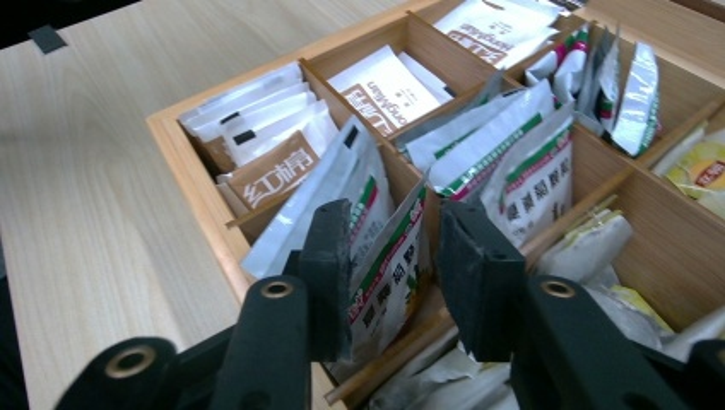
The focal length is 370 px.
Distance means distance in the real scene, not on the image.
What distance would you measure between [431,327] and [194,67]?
11.81 inches

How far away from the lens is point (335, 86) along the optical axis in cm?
20.4

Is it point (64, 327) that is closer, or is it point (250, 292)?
point (250, 292)

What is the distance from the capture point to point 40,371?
0.18 m

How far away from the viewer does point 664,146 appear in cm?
14.8

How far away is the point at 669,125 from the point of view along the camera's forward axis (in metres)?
0.18

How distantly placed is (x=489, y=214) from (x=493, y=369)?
49 mm

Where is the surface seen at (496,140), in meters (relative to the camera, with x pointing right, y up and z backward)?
(0.052, 0.024, -0.143)

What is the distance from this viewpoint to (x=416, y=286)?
0.14 m

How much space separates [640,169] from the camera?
5.52 inches

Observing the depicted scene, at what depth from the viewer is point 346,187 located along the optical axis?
0.13m

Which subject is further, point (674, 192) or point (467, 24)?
point (467, 24)

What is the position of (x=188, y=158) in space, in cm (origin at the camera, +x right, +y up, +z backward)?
(-7.3, 2.0, -15.7)

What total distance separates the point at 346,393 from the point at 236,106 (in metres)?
0.13

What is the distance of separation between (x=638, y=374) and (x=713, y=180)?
0.17m

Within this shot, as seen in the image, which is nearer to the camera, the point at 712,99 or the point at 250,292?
the point at 250,292

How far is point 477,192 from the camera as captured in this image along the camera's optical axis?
0.14m
